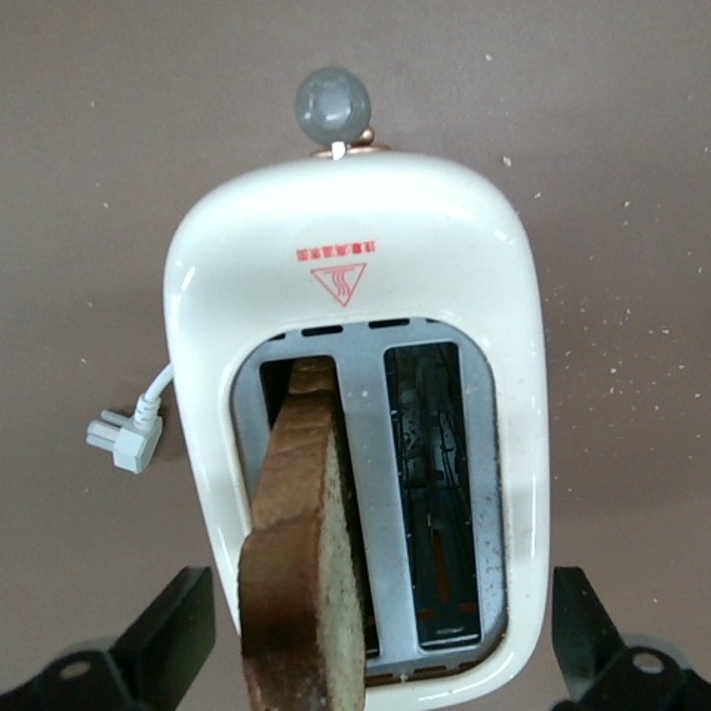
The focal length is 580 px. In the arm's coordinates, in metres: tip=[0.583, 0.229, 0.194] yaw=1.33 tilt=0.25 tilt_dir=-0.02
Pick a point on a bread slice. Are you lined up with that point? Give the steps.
Bread slice: pixel (299, 576)
Spot straight below the gripper: (385, 491)
Error right in the picture ≈ -0.021 m
Error up in the picture ≈ 0.015 m, ignoring height (the point only appears below the landing spot because of the viewpoint)
Picture right, in the arm's axes = (cos(yaw), sin(yaw)) = (cos(1.33), sin(1.33)) = (0.238, 0.971)
Picture up, in the arm's axes = (-sin(yaw), cos(yaw)) = (-0.971, 0.238)
Move = error right · picture right + error up · picture up = -0.021 · (0.238, 0.971) + 0.015 · (-0.971, 0.238) = (-0.020, -0.017) m
New position = tip + move = (0.583, 0.229) + (-0.020, -0.017) = (0.563, 0.212) m
Distance to move = √((-0.020)² + (-0.017)²) = 0.026 m
Lined up (within 0.02 m)? 0.026 ≥ 0.02, so no
